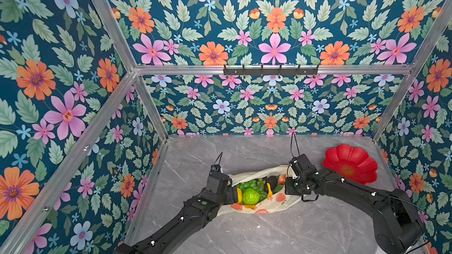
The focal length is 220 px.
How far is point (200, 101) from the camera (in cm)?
109.0
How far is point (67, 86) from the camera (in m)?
0.657
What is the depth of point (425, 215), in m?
0.916
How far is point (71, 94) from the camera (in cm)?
66.9
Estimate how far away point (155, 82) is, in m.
1.013
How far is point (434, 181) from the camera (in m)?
0.867
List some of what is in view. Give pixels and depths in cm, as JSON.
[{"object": "black hook rail", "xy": [262, 71], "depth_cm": 94.4}]
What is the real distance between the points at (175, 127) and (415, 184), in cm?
120.3
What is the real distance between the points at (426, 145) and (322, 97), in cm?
48.2
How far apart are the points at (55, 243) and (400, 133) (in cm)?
137.9
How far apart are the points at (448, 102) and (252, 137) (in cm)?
84.7
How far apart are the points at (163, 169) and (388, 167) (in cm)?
115.5
